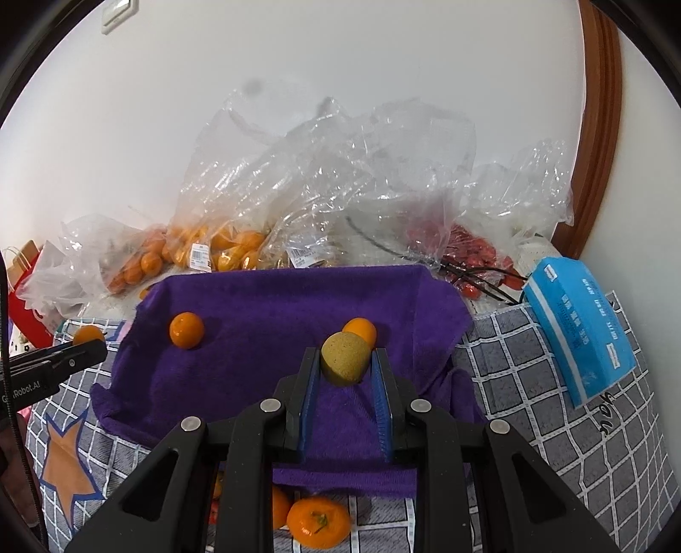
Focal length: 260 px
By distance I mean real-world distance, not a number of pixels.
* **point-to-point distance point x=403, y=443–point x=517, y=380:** 21 centimeters
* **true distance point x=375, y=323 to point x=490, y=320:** 13 centimeters
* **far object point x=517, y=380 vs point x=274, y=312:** Point x=274, y=312
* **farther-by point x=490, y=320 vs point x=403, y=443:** 18 centimeters
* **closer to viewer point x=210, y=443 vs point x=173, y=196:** Point x=210, y=443
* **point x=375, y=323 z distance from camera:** 26 centimeters
